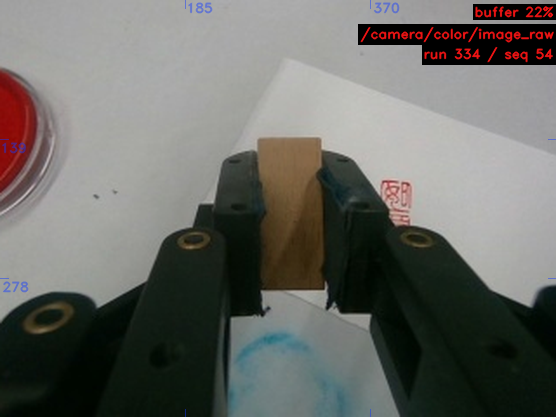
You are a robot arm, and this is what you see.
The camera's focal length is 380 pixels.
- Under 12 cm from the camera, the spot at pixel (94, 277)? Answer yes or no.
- no
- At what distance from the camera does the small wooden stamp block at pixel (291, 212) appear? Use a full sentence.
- The small wooden stamp block at pixel (291, 212) is at a depth of 10.1 cm.
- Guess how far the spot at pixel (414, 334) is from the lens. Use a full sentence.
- The spot at pixel (414, 334) is at a depth of 7.1 cm.
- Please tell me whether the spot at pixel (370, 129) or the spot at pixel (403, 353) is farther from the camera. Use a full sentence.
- Between the spot at pixel (370, 129) and the spot at pixel (403, 353), the object deeper in the scene is the spot at pixel (370, 129).
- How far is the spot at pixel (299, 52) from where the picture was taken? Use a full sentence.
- Seen from the camera, the spot at pixel (299, 52) lies at a depth of 18.9 cm.
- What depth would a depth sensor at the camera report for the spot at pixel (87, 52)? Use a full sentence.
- In this image, the depth of the spot at pixel (87, 52) is roughly 19.5 cm.
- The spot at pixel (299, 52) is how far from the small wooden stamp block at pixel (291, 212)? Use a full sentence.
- Measured in 3D, the distance from the small wooden stamp block at pixel (291, 212) to the spot at pixel (299, 52) is 11.9 cm.
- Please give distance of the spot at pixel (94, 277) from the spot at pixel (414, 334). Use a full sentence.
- Measured in 3D, the distance from the spot at pixel (94, 277) to the spot at pixel (414, 334) is 14.1 cm.
